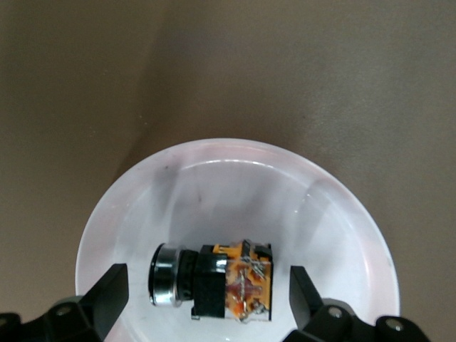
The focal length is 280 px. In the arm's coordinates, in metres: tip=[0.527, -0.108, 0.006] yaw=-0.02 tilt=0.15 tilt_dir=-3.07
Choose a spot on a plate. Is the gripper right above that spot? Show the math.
Plate: pixel (209, 192)
Where the gripper would land: (211, 272)
Offset right in the image: about -0.002 m
Offset up in the image: about 0.047 m
Image right, in the arm's axes = (cos(yaw), sin(yaw)) = (cos(-0.02), sin(-0.02)) = (1.000, -0.020)
Image up, in the arm's axes = (-sin(yaw), cos(yaw)) = (0.020, 1.000)
Move = offset right * image right + offset up * image up = -0.002 * (1.000, -0.020) + 0.047 * (0.020, 1.000) = (-0.001, 0.047) m
Target = tip + move = (0.527, -0.108) + (-0.001, 0.047) = (0.526, -0.061) m
Length of the move = sqrt((-0.001)^2 + 0.047^2) = 0.047 m
Lined up (within 0.02 m)? 0.047 >= 0.02, so no
